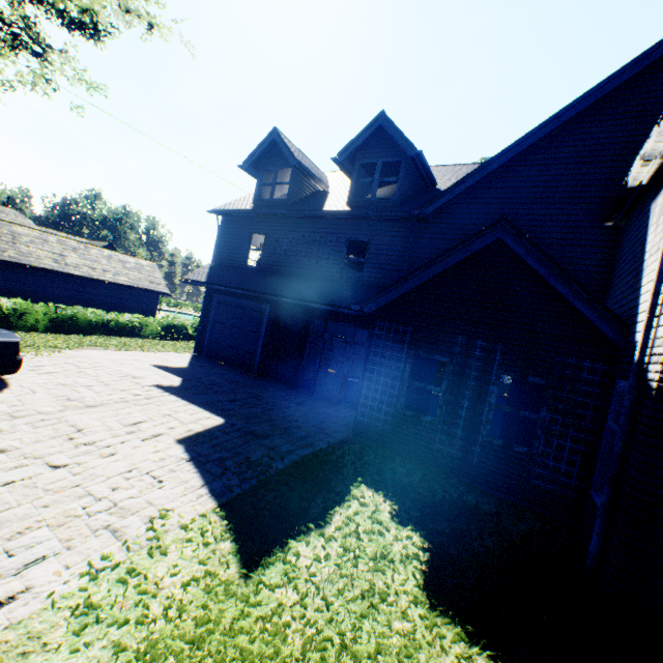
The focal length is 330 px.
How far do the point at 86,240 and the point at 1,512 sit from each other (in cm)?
4919

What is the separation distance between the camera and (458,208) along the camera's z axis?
10.5 meters

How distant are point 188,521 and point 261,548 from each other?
1.09 m

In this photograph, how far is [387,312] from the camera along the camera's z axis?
873cm

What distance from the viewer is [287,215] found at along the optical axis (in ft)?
45.0

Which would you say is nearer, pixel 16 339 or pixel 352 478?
pixel 352 478

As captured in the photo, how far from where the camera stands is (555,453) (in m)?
6.70

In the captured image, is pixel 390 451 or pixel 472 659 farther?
pixel 390 451

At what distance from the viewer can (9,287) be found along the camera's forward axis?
18.8m

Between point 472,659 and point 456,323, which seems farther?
point 456,323

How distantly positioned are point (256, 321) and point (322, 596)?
37.9ft

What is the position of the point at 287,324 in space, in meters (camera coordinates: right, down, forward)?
(-1.79, -0.27, 13.45)

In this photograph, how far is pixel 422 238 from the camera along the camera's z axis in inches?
433

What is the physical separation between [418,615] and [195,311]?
77.6 m

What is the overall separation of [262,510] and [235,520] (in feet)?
1.59

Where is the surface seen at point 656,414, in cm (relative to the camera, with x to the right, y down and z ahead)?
(411, 105, 419)

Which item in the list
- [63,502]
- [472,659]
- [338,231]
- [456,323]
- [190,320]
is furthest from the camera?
[190,320]

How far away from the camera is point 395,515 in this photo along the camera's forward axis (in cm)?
533

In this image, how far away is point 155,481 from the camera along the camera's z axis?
17.3 ft

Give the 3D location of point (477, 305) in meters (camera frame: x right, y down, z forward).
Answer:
(3.37, -0.61, 7.66)

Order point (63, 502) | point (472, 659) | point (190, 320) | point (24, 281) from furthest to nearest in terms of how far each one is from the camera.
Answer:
point (190, 320) > point (24, 281) > point (63, 502) > point (472, 659)

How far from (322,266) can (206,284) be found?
198 inches

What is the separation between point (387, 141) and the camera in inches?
478
